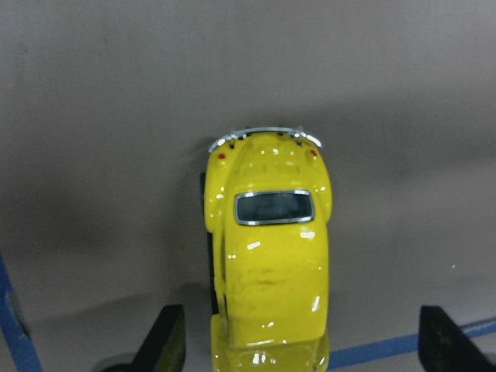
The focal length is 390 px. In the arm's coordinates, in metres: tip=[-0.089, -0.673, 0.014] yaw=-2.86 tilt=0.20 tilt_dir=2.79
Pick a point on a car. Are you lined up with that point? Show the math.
Car: pixel (269, 198)
Where the gripper would land: (298, 315)
Offset right in the image ~ -0.014 m
Offset up in the image ~ 0.056 m
Image right, in the arm's axes = (cos(yaw), sin(yaw)) = (cos(-2.86), sin(-2.86)) = (-0.961, -0.278)
Image up, in the arm's axes = (-sin(yaw), cos(yaw)) = (0.278, -0.961)
Move = offset right * image right + offset up * image up = -0.014 * (-0.961, -0.278) + 0.056 * (0.278, -0.961) = (0.029, -0.050) m
Goal = tip + move = (-0.089, -0.673) + (0.029, -0.050) = (-0.060, -0.723) m
Length of the move = sqrt(0.029**2 + (-0.050)**2) = 0.058 m
Lined up (within 0.02 m)? 0.058 >= 0.02, so no
